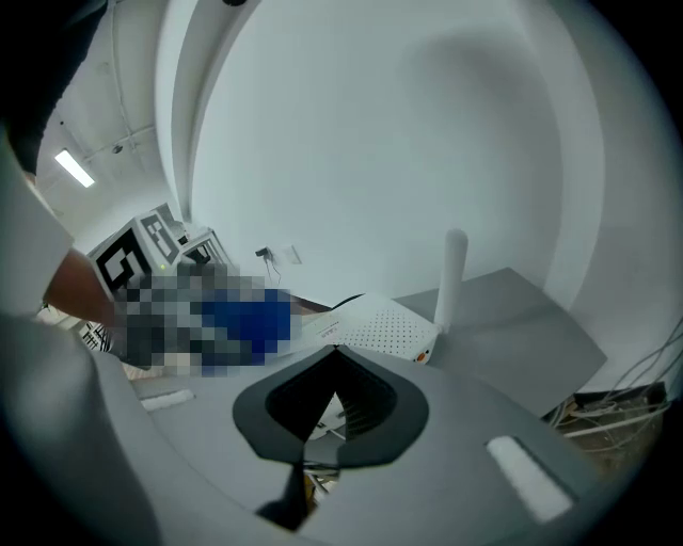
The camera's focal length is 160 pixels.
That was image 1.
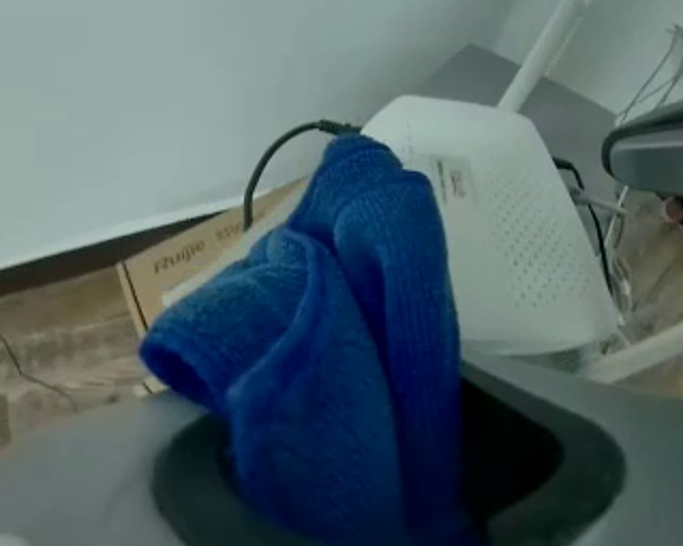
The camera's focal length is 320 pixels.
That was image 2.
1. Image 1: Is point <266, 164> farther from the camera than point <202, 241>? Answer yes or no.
No
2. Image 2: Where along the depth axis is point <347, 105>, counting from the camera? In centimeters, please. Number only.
43.4
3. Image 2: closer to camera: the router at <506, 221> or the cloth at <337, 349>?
cloth
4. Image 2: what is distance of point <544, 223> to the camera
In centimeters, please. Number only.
16.2
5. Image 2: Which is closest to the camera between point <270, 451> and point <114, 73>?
point <270, 451>
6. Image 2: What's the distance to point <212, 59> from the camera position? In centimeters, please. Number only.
30.3
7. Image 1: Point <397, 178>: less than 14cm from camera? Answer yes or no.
No
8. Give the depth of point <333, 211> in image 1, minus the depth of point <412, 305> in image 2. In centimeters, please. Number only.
36.7
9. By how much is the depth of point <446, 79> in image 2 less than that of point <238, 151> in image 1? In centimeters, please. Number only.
26.1
